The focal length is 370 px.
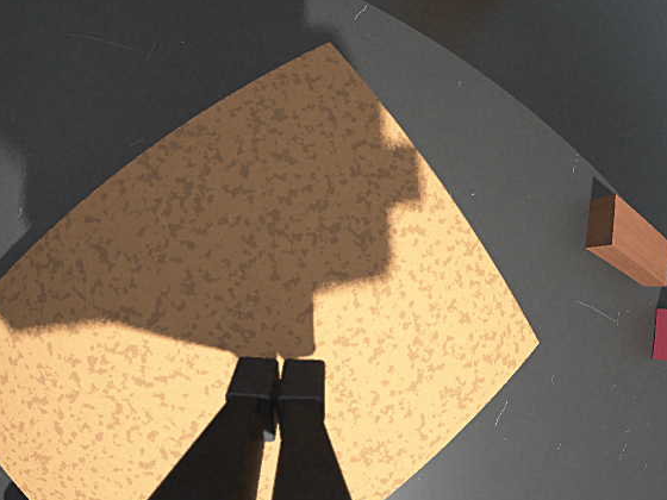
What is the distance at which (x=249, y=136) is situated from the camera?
107mm

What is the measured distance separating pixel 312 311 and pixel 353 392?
0.029m

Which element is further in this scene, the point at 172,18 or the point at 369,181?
the point at 172,18

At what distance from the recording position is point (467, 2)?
1.102 m

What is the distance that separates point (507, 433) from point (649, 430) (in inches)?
7.26

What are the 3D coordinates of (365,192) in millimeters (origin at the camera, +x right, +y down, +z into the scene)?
(10, -18, 115)

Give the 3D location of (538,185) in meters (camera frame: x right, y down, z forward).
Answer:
(0.114, -0.037, 0.182)

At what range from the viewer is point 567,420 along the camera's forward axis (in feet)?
0.582

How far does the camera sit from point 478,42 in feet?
3.567

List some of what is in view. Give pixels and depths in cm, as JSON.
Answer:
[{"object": "block", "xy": [627, 241], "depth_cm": 17.3}, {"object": "box", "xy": [230, 275], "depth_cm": 10.3}]

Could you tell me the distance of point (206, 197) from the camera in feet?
0.337

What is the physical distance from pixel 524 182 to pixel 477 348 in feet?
0.348

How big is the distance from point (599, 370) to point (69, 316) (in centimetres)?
27.4

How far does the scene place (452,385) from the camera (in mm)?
117

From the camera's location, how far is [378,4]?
1003mm

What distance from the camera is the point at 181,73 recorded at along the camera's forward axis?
0.141 m
